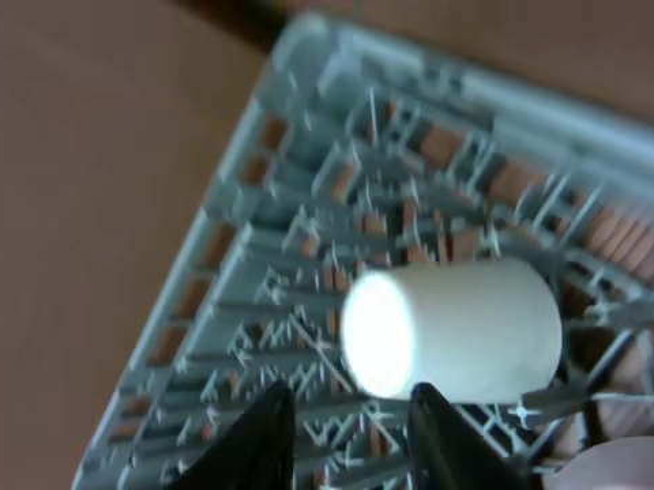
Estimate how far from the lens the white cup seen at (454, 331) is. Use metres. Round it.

Roughly 0.18 m.

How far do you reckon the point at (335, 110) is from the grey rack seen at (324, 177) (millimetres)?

Roughly 58 mm.

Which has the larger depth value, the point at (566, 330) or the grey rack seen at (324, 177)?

The grey rack seen at (324, 177), it's more distant.

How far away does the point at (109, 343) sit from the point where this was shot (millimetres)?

It's about 454 mm away.

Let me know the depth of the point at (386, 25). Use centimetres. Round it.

That's 27 cm.

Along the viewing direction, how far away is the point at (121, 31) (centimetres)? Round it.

Roughly 32 cm.

